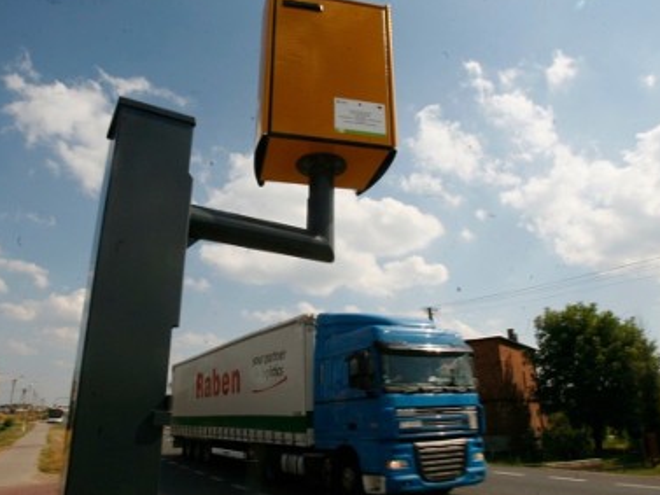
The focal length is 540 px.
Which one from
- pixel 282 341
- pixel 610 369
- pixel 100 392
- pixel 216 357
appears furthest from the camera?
pixel 610 369

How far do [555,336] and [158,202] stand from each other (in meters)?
35.0

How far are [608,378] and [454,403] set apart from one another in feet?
81.0

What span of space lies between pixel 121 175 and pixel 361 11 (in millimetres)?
1201

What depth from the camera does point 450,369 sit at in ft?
34.8

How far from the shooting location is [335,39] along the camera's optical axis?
6.62 ft

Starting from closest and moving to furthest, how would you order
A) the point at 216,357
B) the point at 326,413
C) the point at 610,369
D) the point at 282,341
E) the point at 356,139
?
1. the point at 356,139
2. the point at 326,413
3. the point at 282,341
4. the point at 216,357
5. the point at 610,369

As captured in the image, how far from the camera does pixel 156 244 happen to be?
1.46 m

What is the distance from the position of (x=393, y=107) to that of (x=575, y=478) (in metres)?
15.6

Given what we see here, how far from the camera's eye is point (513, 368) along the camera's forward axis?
3511 centimetres

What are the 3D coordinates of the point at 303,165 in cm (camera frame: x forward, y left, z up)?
(203, 10, 31)

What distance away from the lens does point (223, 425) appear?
52.9 feet

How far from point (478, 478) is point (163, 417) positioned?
33.0 feet

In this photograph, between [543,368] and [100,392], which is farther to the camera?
[543,368]

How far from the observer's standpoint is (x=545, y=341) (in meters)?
33.3

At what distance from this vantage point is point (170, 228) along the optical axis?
1492 millimetres

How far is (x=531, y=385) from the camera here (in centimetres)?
3579

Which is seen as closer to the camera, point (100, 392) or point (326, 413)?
point (100, 392)

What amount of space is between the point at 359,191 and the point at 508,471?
17579 mm

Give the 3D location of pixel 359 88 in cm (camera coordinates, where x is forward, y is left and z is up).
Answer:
(197, -11, 58)

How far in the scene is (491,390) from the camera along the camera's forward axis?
1303 inches

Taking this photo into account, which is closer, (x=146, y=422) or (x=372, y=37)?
(x=146, y=422)

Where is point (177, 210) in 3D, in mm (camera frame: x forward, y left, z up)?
(1522, 434, 105)
